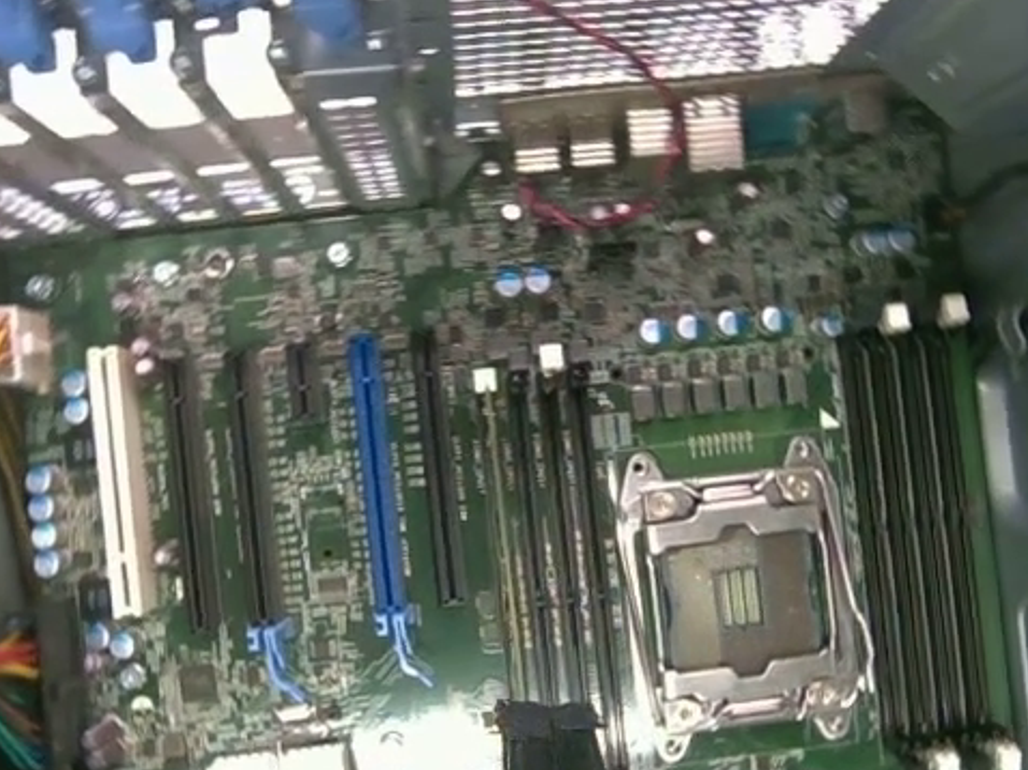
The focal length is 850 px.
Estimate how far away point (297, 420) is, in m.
0.29
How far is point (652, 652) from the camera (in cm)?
29.0
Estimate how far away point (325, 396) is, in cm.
29.0
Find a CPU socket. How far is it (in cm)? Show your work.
Location: (747, 620)
Edge pixels: (733, 475), (758, 721)
Span in pixels = √((758 − 733)² + (721 − 475)²) = 247 px
True span ≈ 8.5 cm
Distance from the camera = focal length × true span ÷ span in pixels = 850 × 8.5 ÷ 247 = 29.3 cm
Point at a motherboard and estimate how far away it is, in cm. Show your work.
Location: (383, 476)
Edge pixels: (66, 595), (982, 486)
Span in pixels = √((982 − 66)² + (595 − 486)²) = 922 px
True span ≈ 32.1 cm
Distance from the camera = focal length × true span ÷ span in pixels = 850 × 32.1 ÷ 922 = 29.6 cm
